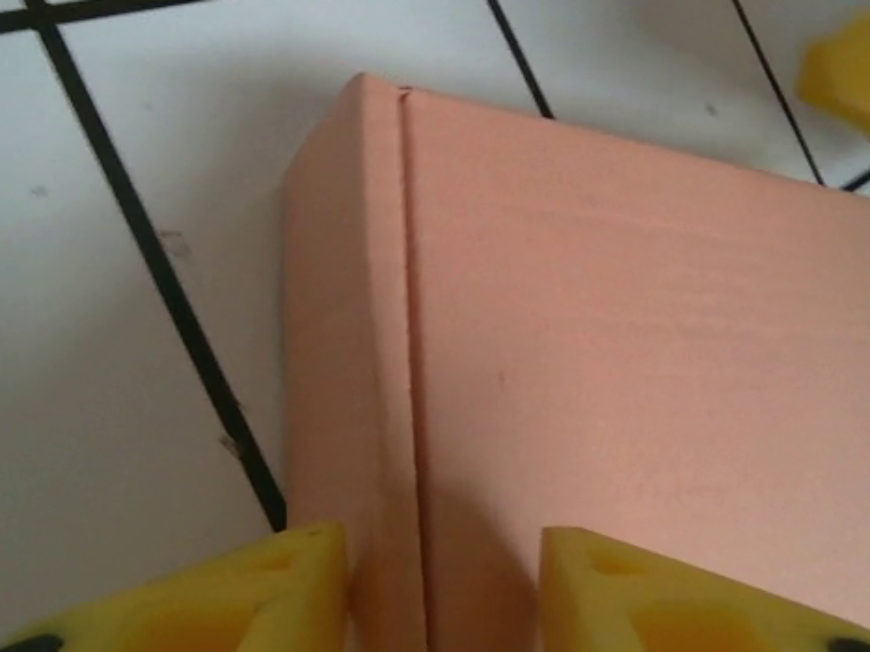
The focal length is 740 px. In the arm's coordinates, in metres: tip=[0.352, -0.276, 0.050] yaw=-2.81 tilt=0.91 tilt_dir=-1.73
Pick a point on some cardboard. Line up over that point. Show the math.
Cardboard: pixel (690, 358)
Going straight down, the gripper lands at: (443, 561)
Offset right in the image ~ 0.046 m
Offset up in the image ~ 0.032 m
Image right, in the arm's axes = (cos(yaw), sin(yaw)) = (cos(-2.81), sin(-2.81)) = (-0.946, -0.326)
Image up, in the arm's axes = (-sin(yaw), cos(yaw)) = (0.326, -0.946)
Move = offset right * image right + offset up * image up = 0.046 * (-0.946, -0.326) + 0.032 * (0.326, -0.946) = (-0.033, -0.045) m
Target = tip + move = (0.352, -0.276) + (-0.033, -0.045) = (0.319, -0.321) m
Length of the move = sqrt((-0.033)**2 + (-0.045)**2) = 0.056 m
Lined up to begin with (within 0.02 m)? 0.056 >= 0.02, so no
